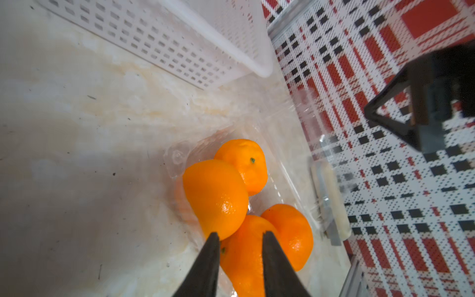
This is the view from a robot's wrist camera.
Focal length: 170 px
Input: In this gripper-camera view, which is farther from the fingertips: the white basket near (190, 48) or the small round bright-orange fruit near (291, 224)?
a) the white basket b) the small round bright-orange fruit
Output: a
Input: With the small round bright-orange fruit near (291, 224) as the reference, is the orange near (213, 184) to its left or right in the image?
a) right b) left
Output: b
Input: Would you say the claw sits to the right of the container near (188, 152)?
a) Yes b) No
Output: a
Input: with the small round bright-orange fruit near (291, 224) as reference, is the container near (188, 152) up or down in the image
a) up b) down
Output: a
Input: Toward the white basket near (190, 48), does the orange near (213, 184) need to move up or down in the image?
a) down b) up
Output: b
